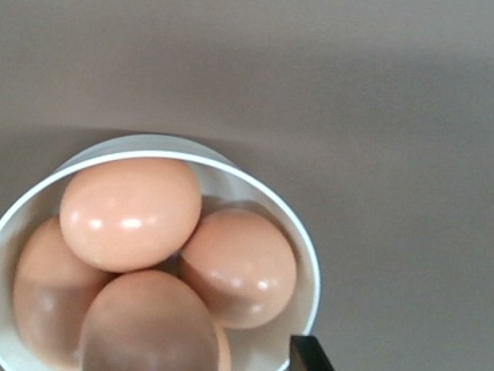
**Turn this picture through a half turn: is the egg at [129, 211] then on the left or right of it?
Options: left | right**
right

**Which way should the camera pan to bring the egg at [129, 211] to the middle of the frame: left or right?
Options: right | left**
left

